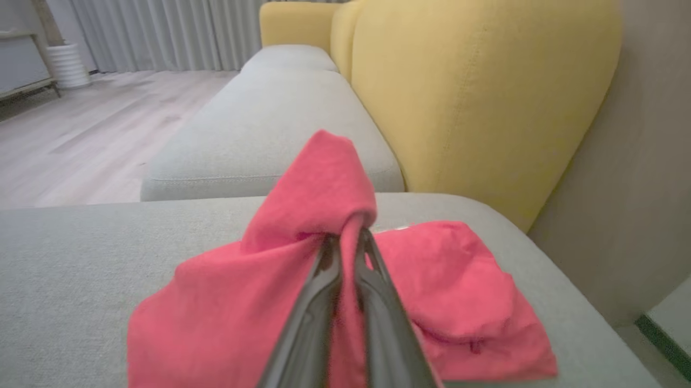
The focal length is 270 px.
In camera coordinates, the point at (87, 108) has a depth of 75.4 inches.
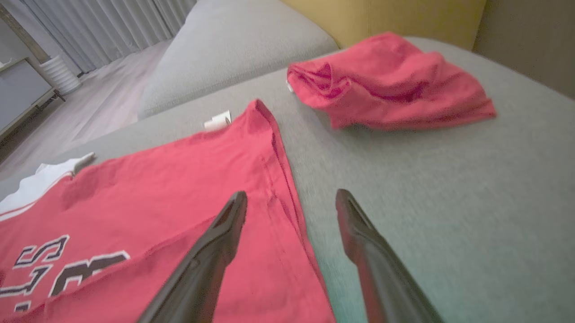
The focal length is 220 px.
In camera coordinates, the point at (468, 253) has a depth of 5.2 inches.
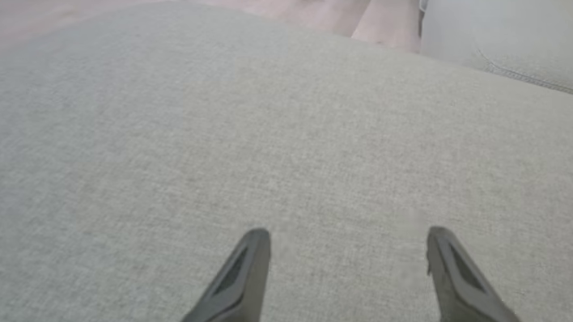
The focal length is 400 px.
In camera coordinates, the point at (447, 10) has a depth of 38.9 inches.
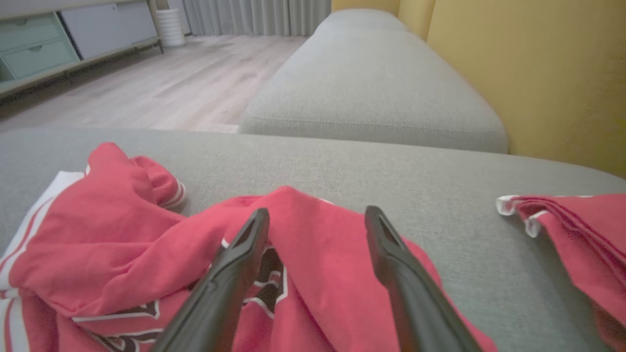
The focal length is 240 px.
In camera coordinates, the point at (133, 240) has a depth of 5.5 inches.
